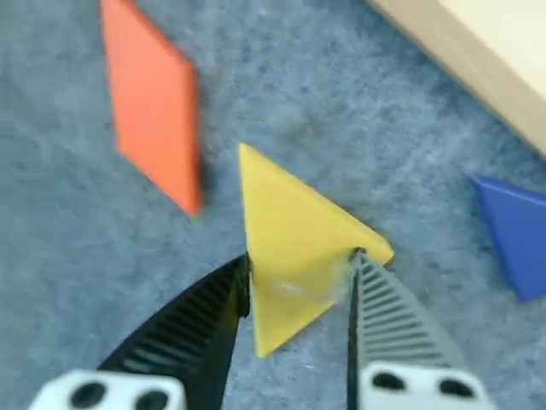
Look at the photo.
Please verify whether the lens is less than 2 inches from the orange parallelogram at (153, 128). Answer yes or no.
Answer:
no
How far are the orange parallelogram at (153, 128) and the yellow triangle at (295, 240) from each other, in inches?
Answer:
2.3 inches
Report the depth value at the yellow triangle at (295, 240). (Unit: inches)
Answer:
5.0 inches
